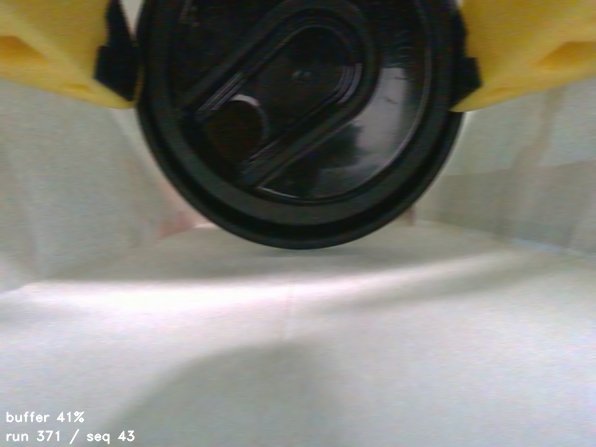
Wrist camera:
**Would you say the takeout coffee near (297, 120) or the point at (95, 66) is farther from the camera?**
the takeout coffee near (297, 120)

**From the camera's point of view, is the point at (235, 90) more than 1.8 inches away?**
yep

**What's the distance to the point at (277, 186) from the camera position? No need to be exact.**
4 inches

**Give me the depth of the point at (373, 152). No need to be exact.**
4 inches

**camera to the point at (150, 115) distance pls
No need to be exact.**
4 inches

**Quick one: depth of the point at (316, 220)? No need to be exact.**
4 inches

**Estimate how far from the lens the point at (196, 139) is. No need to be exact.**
4 inches

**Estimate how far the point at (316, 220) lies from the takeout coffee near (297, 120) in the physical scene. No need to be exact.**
1 inch

